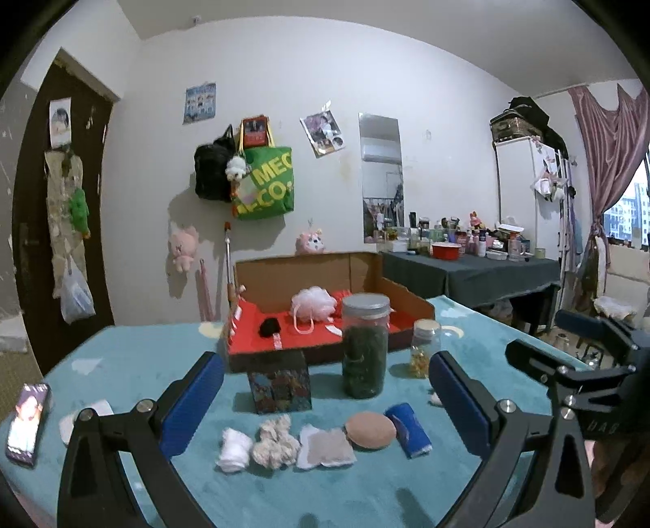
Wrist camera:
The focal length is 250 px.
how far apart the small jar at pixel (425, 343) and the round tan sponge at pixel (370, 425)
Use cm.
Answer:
13.6
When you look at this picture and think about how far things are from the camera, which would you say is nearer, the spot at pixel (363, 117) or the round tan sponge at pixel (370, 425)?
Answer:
round tan sponge at pixel (370, 425)
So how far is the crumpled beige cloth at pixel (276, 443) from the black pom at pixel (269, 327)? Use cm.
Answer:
28.5
